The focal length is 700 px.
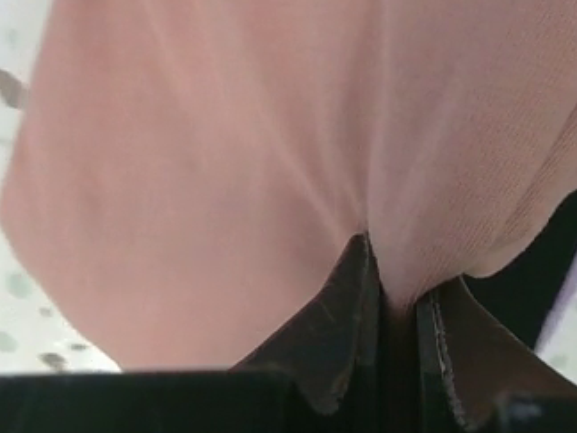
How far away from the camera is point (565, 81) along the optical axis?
11.4cm

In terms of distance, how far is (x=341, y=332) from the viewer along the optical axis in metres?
0.094

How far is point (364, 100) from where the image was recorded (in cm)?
14.3

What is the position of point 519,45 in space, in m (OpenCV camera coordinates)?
(0.040, -0.030, 0.116)

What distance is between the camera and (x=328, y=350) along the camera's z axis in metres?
0.088

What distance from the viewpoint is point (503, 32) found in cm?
11.7

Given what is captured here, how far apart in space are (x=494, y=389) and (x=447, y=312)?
1.06 inches

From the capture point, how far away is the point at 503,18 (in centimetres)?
11.8

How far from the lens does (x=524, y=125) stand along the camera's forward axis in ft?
0.377

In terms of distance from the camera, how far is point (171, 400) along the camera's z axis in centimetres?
3.5

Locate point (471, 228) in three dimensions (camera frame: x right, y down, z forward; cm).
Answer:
(3.1, 0.2, 11.5)

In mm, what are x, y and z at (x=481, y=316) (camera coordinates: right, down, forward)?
(27, 14, 97)

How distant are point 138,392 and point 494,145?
0.092 meters

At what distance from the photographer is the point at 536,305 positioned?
360mm

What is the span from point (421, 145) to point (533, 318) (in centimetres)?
27.1

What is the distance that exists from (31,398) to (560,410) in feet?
0.083
